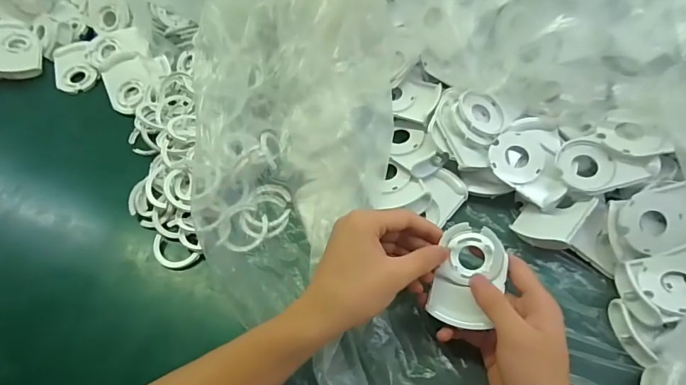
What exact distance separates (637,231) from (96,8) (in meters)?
0.71

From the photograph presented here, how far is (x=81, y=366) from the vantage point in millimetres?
388

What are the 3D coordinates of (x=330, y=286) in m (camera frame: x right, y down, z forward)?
(-0.009, 0.068, 0.303)

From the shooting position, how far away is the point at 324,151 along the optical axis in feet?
1.38

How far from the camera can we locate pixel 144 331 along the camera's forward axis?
0.40m

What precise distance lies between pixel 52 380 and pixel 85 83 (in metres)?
0.39

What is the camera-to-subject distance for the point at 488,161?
421mm

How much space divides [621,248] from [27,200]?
0.62 meters

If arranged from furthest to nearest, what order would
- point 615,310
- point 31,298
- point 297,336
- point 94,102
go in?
point 94,102
point 31,298
point 615,310
point 297,336

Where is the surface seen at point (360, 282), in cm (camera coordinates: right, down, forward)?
(1.2, 6.5, 30.5)

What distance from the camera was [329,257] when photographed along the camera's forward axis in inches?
12.54

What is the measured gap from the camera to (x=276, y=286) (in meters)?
0.40

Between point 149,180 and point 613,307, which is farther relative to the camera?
point 149,180

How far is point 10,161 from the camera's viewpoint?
0.53 m

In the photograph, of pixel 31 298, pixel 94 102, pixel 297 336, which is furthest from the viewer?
pixel 94 102

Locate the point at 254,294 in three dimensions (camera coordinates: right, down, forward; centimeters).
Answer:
(-8.1, 9.3, 38.6)

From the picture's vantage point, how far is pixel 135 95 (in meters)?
0.55

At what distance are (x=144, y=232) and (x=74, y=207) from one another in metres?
0.10

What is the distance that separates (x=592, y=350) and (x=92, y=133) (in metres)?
0.59

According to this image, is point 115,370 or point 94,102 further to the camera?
point 94,102

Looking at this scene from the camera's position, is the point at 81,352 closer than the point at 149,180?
Yes

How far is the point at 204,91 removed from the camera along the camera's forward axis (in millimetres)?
421

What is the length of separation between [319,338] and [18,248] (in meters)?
0.36
